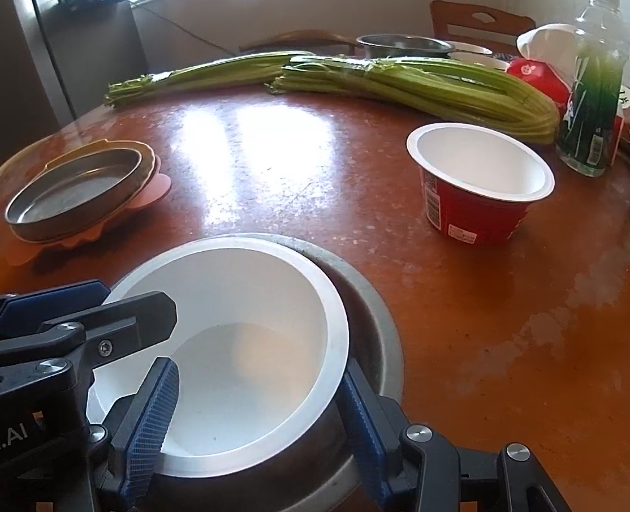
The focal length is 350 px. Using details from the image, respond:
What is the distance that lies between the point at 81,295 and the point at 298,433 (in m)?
0.112

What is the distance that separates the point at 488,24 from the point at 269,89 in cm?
99.1

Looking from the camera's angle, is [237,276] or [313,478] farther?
[237,276]

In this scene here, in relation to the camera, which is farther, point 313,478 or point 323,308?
point 323,308

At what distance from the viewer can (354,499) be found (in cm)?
12.2

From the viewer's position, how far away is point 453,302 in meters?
0.195

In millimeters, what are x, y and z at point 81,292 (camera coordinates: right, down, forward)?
(-103, 15, 130)

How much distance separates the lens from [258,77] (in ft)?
1.715

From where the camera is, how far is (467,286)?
0.203m

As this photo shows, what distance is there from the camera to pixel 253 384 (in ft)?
0.474

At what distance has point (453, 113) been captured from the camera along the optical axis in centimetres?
36.5

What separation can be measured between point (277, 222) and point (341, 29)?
1269mm

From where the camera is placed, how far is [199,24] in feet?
3.721

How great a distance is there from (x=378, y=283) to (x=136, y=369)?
0.469ft

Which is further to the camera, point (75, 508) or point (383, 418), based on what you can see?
point (383, 418)

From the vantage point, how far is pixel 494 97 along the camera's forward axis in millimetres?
327

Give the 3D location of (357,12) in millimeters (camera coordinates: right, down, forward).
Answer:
(205, -946, 1117)

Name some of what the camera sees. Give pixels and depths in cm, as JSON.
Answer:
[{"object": "metal bowl", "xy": [374, 318], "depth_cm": 13.8}, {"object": "white bowl", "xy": [244, 318], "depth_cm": 16.4}]
